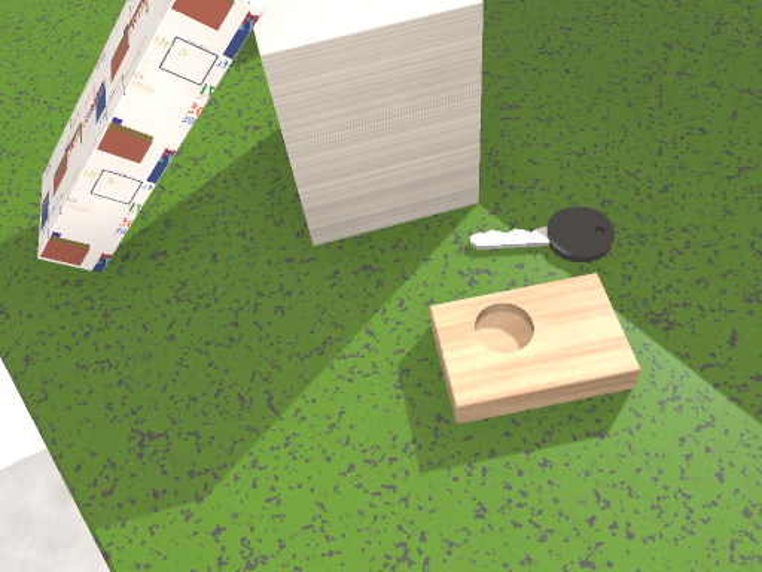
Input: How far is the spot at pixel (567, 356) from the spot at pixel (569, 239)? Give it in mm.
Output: 62 mm.
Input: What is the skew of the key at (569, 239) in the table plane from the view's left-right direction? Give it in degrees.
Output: 9°.
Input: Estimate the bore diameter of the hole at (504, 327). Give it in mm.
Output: 21 mm.
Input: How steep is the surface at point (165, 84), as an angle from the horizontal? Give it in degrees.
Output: 90°.
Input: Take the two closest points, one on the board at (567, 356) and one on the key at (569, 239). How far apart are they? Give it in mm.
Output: 15 mm.
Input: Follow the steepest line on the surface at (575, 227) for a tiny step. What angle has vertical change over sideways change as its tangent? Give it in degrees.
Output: 0°.
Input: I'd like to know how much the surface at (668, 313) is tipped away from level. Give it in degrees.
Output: 0°.
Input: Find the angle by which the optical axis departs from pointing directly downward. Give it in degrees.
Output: 36°.
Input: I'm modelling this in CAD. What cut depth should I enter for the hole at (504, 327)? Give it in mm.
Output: 6 mm.
